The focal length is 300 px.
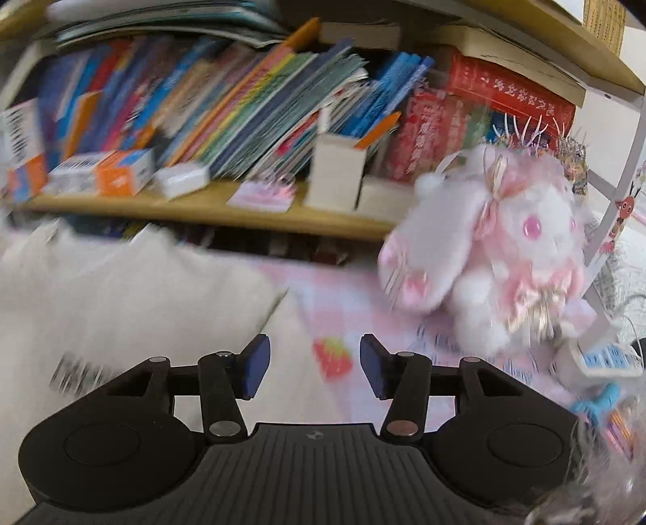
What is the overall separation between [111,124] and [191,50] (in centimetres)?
14.1

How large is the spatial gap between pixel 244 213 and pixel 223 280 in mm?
72

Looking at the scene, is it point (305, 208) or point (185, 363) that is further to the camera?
point (305, 208)

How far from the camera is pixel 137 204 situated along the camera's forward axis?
28.8 centimetres

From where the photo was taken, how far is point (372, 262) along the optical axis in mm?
304

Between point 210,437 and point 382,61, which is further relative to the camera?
point 382,61

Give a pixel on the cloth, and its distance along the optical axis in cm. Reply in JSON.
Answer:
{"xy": [343, 295], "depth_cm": 26.7}

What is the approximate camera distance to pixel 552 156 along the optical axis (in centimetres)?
16.9

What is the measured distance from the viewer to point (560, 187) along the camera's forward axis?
168mm

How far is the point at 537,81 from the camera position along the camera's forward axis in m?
0.224

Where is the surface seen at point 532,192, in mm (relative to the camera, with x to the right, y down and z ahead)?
(161, -56, 173)

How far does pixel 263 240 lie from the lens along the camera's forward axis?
0.319 meters

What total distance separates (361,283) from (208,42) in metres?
0.304

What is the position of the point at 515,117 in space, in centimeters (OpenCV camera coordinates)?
(22.5, -16.9, 24.8)

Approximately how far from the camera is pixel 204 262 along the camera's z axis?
27.9cm

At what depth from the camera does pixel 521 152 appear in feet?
0.601

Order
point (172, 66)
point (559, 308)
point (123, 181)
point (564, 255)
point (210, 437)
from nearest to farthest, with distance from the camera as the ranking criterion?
point (210, 437) < point (564, 255) < point (559, 308) < point (172, 66) < point (123, 181)

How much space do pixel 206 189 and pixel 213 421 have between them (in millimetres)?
299
